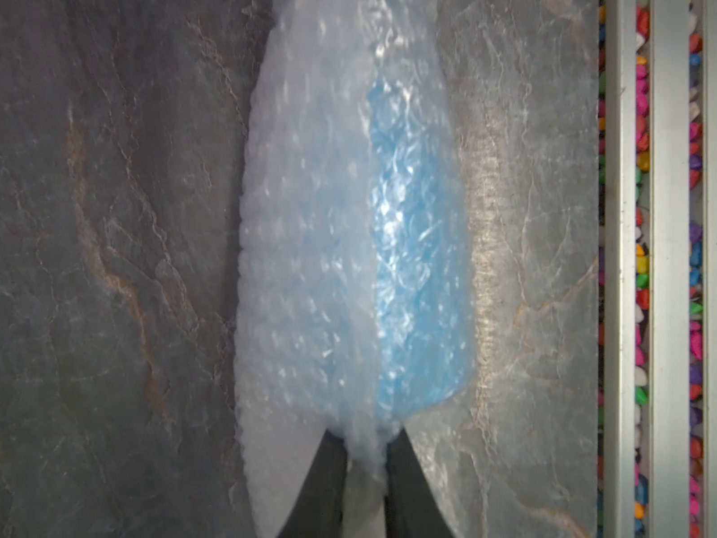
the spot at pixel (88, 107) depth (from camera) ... 0.17 meters.
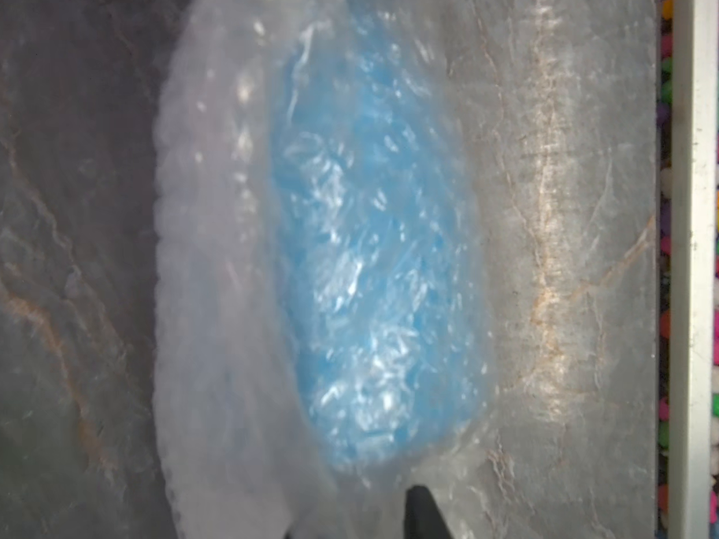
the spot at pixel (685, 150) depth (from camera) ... 0.15 meters.
